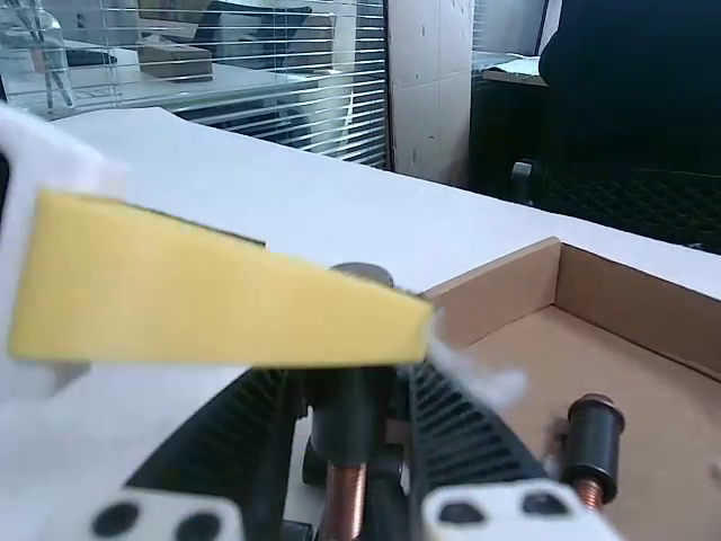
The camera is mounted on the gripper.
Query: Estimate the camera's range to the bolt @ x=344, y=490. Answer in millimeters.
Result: ~124 mm
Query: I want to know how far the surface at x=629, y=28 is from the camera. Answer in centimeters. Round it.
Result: ~64 cm
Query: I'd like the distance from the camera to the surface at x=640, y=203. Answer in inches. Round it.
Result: ~27 in
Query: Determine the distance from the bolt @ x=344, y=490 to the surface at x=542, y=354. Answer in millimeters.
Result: ~159 mm
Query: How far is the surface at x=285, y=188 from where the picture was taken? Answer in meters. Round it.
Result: ~0.45 m
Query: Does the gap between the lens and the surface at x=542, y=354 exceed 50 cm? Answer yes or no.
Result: no
